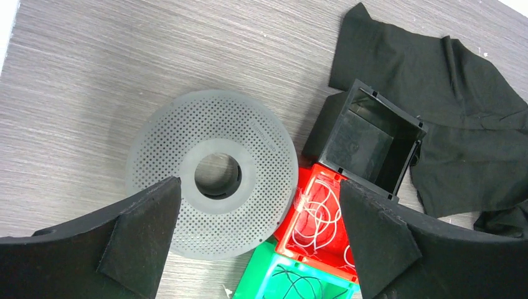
- If the gripper had to move its fingertip point to the grey perforated disc, what x, y, z displacement in cm along the camera axes (x right, y forward, z up) would that be?
= [-1.5, 17.2, 2.8]
